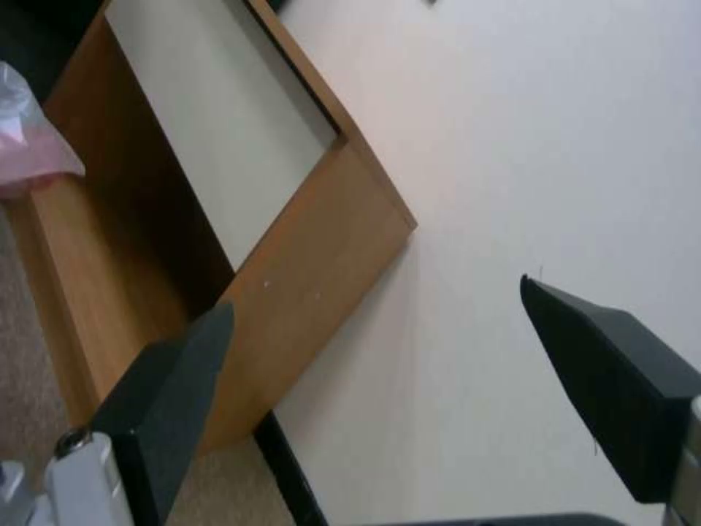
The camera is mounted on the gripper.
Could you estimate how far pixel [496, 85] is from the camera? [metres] 0.601 metres
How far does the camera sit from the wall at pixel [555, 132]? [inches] 22.2 inches
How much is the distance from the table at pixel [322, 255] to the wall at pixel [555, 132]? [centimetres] 41.1 centimetres
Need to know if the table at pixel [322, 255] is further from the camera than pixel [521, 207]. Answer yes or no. no
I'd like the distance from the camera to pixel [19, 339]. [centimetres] 44.2 centimetres
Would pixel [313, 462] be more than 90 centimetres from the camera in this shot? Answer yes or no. no
